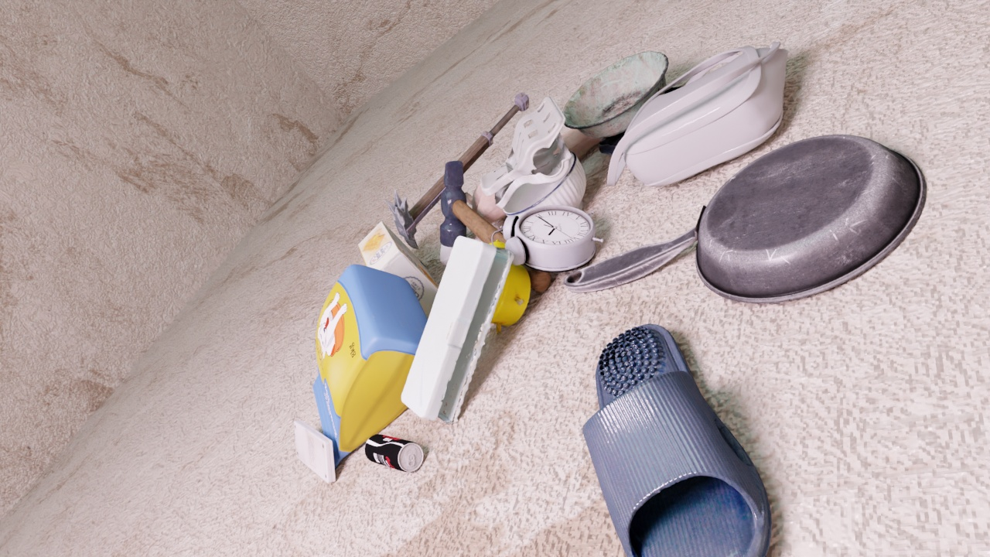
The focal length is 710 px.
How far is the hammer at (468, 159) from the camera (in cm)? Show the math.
Edge pixels: (522, 92), (404, 240)
Actual span parallel to the image plane ~ 29.8 cm
Span in the image = sqrt((522 - 404)**2 + (240 - 92)**2) = 189 px
Distance from the camera = focal length * actual span / span in the image = 710 * 29.8 / 189 = 111.9 cm
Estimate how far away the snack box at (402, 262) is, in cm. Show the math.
Edge pixels: (365, 236), (433, 299)
Actual span parallel to the image plane ~ 14.0 cm
Span in the image = sqrt((433 - 365)**2 + (299 - 236)**2) = 93 px
Distance from the camera = focal length * actual span / span in the image = 710 * 14.0 / 93 = 106.9 cm
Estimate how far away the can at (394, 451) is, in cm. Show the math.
Edge pixels: (364, 445), (424, 460)
Actual span parallel to the image plane ~ 6.6 cm
Span in the image = sqrt((424 - 364)**2 + (460 - 445)**2) = 62 px
Distance from the camera = focal length * actual span / span in the image = 710 * 6.6 / 62 = 75.6 cm
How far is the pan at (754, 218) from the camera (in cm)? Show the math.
Edge pixels: (566, 284), (924, 179)
Actual span parallel to the image plane ~ 34.4 cm
Span in the image = sqrt((924 - 566)**2 + (284 - 179)**2) = 373 px
Distance from the camera = focal length * actual span / span in the image = 710 * 34.4 / 373 = 65.5 cm
